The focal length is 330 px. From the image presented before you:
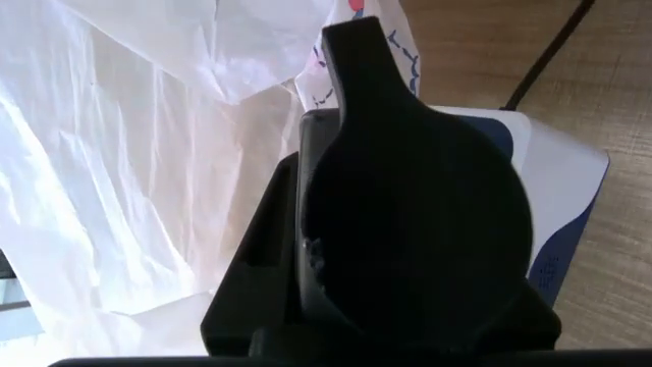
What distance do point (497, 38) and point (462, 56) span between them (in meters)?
0.022

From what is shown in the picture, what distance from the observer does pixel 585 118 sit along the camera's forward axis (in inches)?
6.70

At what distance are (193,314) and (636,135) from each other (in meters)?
0.284

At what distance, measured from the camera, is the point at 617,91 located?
0.535 feet

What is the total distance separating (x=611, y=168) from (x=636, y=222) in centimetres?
2.7

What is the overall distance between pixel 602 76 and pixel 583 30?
28 millimetres

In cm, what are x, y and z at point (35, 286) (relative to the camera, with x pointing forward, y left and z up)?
(19.1, 16.8, -6.1)

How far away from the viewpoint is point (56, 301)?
19.7cm

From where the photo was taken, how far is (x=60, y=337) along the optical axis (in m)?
0.194

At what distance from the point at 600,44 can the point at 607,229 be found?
9.4 cm

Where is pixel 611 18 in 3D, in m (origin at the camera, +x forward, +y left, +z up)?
(0.168, -0.145, 0.082)

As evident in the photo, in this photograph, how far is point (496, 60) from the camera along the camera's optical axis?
0.198 metres

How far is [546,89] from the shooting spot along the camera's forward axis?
0.596 feet

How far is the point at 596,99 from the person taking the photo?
16.8cm

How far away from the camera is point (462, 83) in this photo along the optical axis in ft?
0.687

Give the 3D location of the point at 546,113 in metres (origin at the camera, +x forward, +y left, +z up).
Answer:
(0.181, -0.121, 0.037)

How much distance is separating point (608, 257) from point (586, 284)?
0.017 meters

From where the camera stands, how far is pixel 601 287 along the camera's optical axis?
15.9 cm
